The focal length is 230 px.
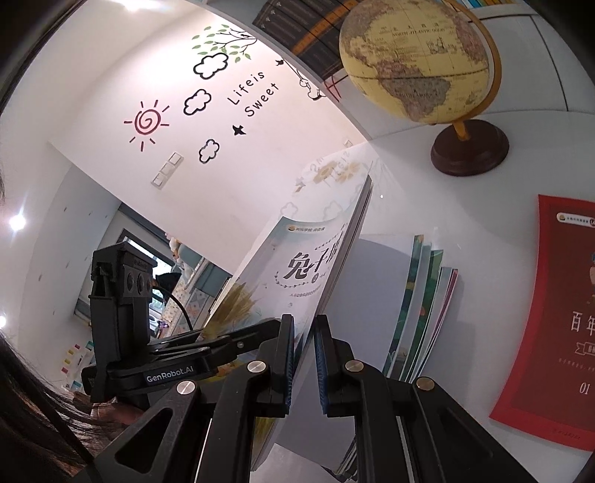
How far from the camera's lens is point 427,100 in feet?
0.498

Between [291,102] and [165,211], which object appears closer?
[165,211]

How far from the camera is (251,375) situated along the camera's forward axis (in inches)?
2.76

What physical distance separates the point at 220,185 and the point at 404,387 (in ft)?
4.733

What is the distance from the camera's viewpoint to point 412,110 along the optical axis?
0.582 ft

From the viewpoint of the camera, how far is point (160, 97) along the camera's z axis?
0.959 meters

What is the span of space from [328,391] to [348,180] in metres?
0.441

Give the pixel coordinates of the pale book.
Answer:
(298,275)

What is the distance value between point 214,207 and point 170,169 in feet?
1.240

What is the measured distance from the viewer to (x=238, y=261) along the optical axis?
1.443 metres

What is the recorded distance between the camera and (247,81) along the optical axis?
1.227 metres

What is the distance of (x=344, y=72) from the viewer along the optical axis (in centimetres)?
32.5

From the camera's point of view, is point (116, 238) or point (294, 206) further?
point (116, 238)

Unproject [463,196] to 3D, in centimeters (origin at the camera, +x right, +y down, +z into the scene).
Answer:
(19.6, -8.1, 21.7)

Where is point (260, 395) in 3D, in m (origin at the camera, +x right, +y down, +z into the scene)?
(-0.013, 0.044, 0.067)

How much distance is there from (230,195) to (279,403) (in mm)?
1425

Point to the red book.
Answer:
[558, 316]

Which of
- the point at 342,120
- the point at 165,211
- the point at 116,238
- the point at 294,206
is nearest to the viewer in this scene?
the point at 294,206

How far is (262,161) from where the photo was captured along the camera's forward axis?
1393 mm
